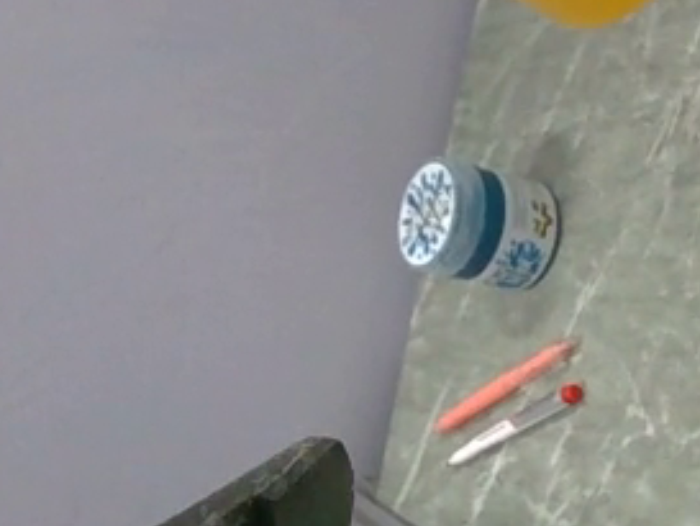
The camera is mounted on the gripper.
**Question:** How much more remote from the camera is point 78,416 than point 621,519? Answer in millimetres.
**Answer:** 175

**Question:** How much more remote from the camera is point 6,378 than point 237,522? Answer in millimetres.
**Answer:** 585

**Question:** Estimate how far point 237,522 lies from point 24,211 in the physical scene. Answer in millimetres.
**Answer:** 603

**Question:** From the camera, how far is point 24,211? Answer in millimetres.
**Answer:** 692

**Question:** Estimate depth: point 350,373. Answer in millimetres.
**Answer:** 781

